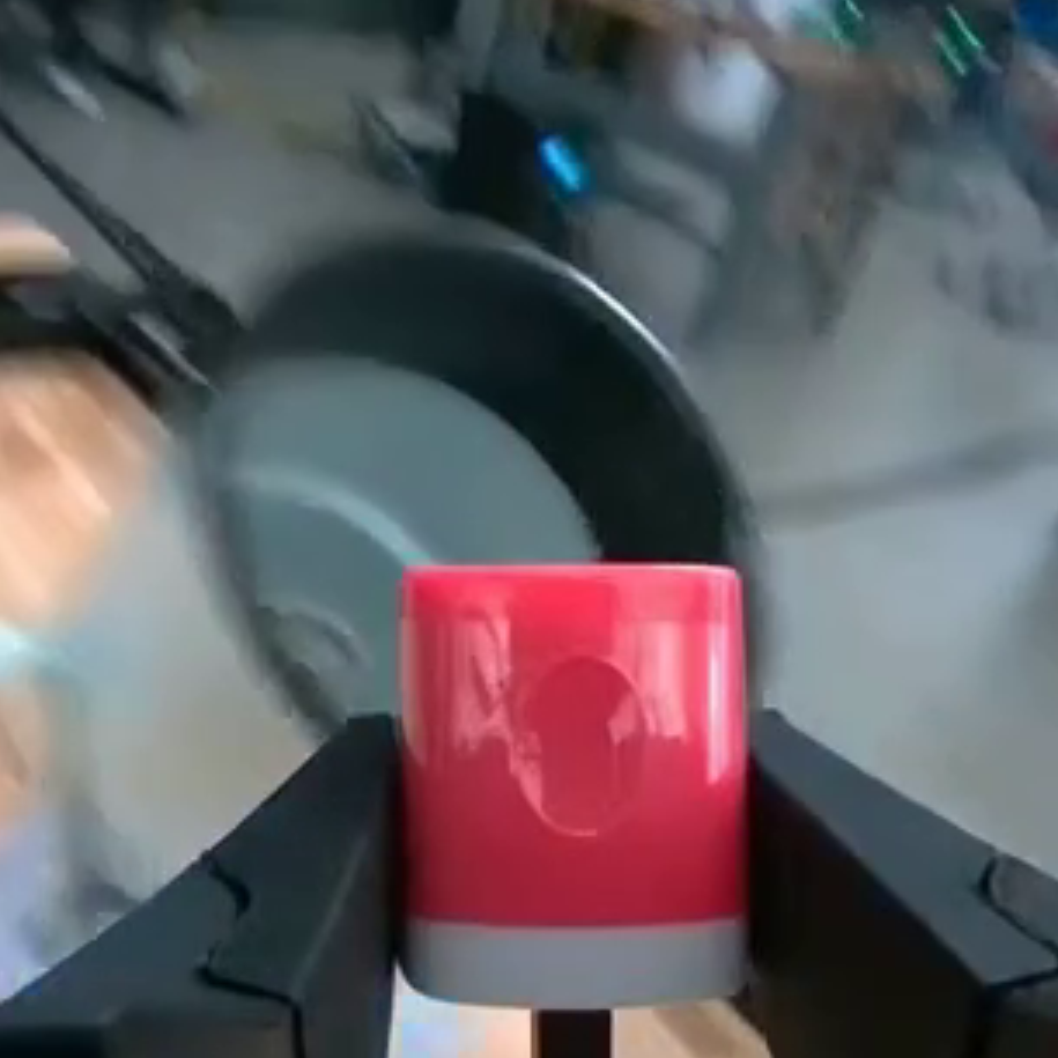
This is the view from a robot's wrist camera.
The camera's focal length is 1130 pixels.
Printing this photo line by line beginning at the top, would the tilted pale cup start printing later than the small pink-red block at (570,778)?
no
Of the small pink-red block at (570,778) and the tilted pale cup, is the tilted pale cup the one that isn't nearer the camera?
yes
Which of the small pink-red block at (570,778) or the tilted pale cup would a ball rolled straight from the camera at constant speed hit first, if aimed at each in turn?
the small pink-red block
